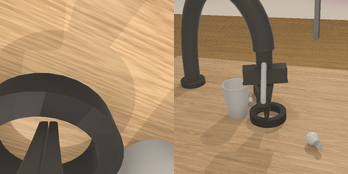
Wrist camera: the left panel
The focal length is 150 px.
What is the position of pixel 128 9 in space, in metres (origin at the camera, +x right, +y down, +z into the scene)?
(0.022, -0.041, 0.084)

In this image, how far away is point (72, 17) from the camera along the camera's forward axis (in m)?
0.081

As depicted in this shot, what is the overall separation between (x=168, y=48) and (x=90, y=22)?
4.9cm

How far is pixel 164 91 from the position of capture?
0.112 meters

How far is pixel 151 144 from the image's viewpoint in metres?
0.128

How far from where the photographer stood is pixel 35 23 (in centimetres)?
7.9

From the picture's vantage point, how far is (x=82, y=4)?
0.079 metres

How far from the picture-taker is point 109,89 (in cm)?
10.5

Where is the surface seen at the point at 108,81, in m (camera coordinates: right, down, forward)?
(0.014, -0.004, 0.102)

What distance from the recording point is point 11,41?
0.081m

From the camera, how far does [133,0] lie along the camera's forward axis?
0.269ft

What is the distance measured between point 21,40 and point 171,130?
0.130 m

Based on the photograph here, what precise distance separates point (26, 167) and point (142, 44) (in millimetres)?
89

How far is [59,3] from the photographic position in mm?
77

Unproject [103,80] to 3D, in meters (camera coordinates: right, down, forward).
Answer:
(0.010, -0.004, 0.102)
